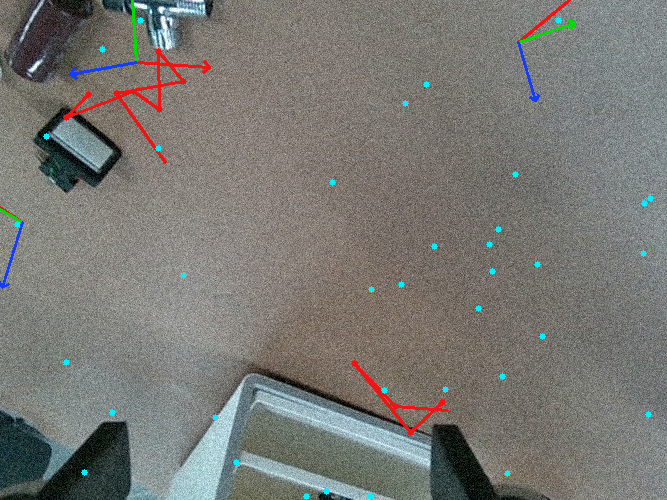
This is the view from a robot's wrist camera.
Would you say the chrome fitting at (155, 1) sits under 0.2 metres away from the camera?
No
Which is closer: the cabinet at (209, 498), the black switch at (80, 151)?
The black switch, by the look of it.
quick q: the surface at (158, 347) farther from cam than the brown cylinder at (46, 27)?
Yes
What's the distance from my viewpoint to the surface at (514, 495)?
Maybe 0.110 metres.
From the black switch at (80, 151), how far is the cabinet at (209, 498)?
Around 0.322 metres, point to point.
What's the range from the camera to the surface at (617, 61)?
That's 0.283 metres.
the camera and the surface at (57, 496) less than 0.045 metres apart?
No
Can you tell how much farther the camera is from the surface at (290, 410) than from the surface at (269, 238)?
0.123 metres farther.
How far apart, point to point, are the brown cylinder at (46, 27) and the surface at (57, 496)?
My estimate is 0.273 metres.
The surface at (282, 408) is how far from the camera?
0.532 metres, roughly.
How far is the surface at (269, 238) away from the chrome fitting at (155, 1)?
Estimated: 0.191 metres.
